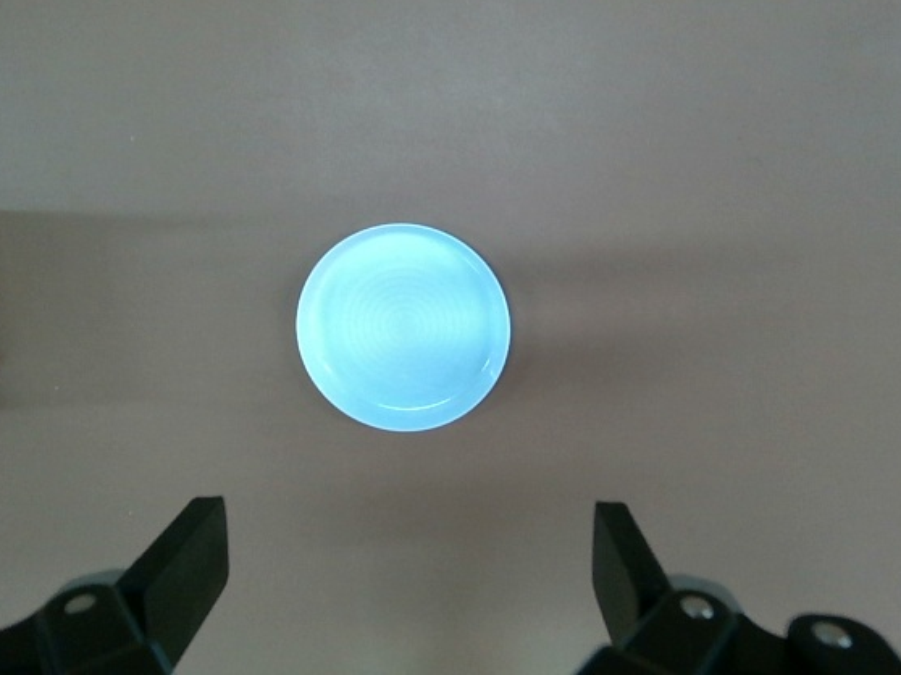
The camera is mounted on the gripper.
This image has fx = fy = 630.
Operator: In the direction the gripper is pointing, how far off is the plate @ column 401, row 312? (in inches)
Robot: That'd be 15.2 inches.
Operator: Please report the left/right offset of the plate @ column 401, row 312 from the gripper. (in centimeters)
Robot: Maybe 3.5 centimeters to the left.
